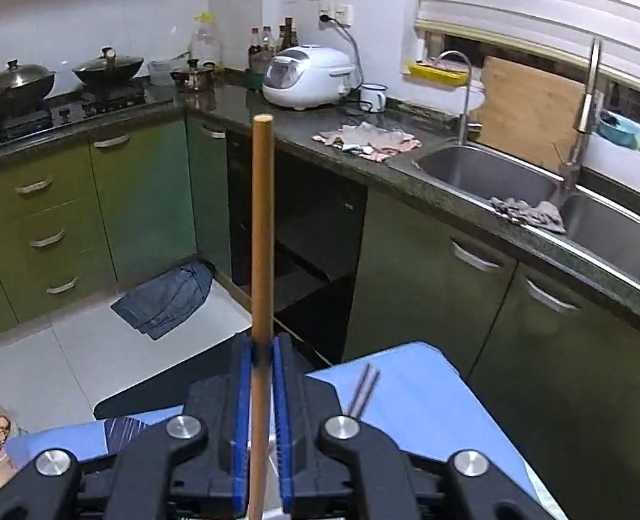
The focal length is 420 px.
Looking through the camera, the spot at pixel (488,424) is about 50.0cm away.
For the spot at pixel (308,214) versus the spot at pixel (161,145), the deeper object is the spot at pixel (161,145).
The distance from the camera to the spot at pixel (322,229) is 116.6cm.
